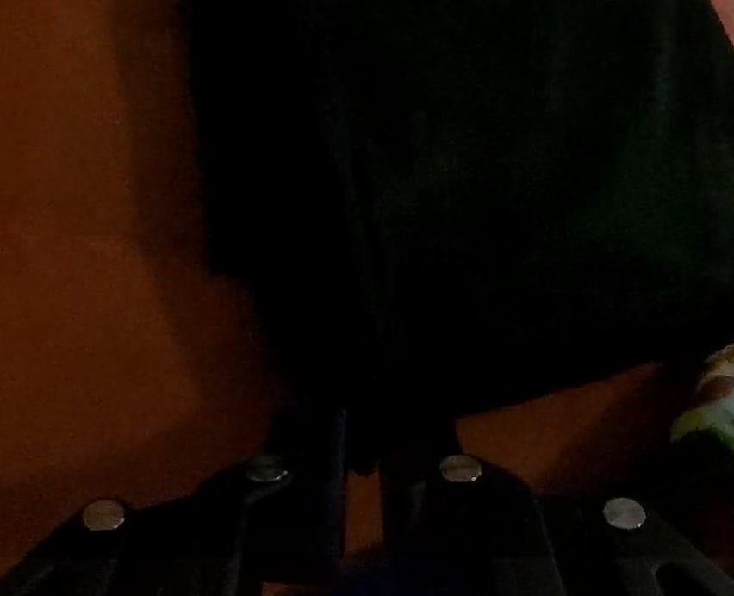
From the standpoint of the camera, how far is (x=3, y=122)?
112 millimetres

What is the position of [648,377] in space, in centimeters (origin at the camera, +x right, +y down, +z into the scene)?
(11.1, 3.5, 18.9)

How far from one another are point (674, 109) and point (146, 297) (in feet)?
0.67

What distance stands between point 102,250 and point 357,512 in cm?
9.5

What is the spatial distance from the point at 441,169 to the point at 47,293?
106mm

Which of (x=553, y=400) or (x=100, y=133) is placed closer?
(x=100, y=133)

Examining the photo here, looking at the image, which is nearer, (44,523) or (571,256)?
(44,523)

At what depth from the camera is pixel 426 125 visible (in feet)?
0.45

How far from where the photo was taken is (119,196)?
0.402 ft

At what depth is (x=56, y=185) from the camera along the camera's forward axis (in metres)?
0.12

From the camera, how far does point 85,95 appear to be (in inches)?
4.79

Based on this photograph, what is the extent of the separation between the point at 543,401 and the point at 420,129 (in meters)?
0.10

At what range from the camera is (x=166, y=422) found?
120 mm

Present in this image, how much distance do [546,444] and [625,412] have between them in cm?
4.1

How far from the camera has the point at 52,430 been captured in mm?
108

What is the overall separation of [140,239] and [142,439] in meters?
0.05

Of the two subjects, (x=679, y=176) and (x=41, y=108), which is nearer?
(x=41, y=108)

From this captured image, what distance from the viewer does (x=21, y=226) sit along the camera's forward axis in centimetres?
11.2

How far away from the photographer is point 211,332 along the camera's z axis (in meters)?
0.13

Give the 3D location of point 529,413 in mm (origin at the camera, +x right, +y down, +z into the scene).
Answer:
(53, 39, 167)

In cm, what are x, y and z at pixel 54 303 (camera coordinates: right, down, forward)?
(-7.5, 0.4, 11.3)
